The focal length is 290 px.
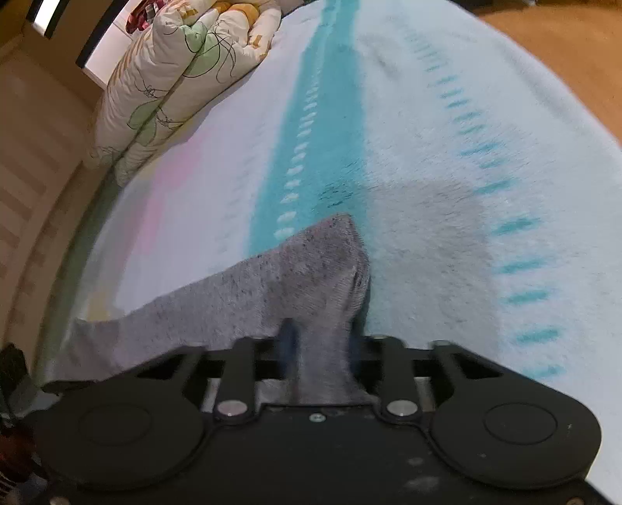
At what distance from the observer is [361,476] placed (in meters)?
0.04

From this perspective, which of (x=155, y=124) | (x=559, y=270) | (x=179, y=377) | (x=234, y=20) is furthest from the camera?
(x=155, y=124)

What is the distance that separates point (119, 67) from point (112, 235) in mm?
451

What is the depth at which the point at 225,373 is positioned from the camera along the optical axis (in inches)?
2.74

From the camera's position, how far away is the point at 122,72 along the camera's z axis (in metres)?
0.49

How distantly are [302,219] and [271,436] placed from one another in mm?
172

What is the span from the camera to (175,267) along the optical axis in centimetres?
29.1

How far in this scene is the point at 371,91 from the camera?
0.24 meters

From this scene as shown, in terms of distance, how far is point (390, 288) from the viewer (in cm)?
14.5

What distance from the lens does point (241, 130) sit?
1.211ft

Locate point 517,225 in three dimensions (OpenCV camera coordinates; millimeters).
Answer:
(100, -15, 119)

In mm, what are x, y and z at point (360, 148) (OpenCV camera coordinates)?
(32, -82, 209)

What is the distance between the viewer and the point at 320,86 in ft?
0.99

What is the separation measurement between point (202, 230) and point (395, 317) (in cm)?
23.1

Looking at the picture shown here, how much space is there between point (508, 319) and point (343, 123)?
0.21m

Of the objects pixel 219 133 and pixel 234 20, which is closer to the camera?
pixel 219 133

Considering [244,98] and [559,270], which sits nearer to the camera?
[559,270]

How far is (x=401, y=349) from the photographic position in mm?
85

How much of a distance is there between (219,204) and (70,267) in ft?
3.19

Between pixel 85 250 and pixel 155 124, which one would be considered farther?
pixel 85 250

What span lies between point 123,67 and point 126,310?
609mm

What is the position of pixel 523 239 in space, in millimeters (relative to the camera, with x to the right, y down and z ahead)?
(99, -8, 114)

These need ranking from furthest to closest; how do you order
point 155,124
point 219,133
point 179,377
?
point 155,124 > point 219,133 > point 179,377
